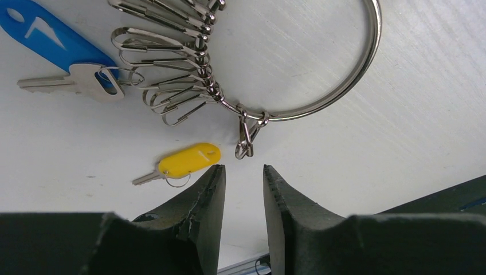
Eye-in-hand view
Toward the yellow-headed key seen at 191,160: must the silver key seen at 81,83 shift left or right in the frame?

right

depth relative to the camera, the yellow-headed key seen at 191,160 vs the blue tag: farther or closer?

farther

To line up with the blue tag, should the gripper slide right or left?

left

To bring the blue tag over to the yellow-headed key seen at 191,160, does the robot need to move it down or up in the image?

down

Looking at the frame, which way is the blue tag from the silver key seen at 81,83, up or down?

up

